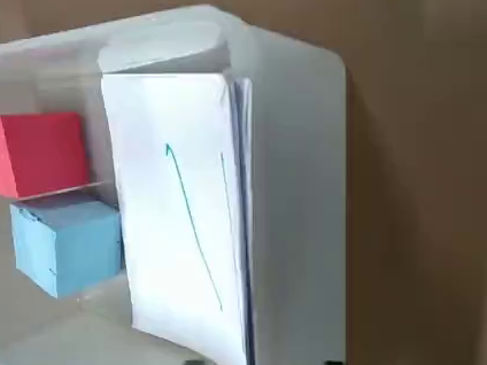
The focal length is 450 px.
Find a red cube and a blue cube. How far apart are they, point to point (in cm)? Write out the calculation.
Red cube: pixel (25, 156), depth ≈ 33.2 cm
Blue cube: pixel (66, 234), depth ≈ 32.9 cm
Offset in the image plane ≈ 6.7 cm
Depth offset = 33.2 - 32.9 = 0.3 cm
Distance = √(offset in the image plane² + depth offset²) = √(6.7² + 0.3²) = 6.7 cm
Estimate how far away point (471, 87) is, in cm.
20.3
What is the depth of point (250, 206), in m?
0.16
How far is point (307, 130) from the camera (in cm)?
19.8
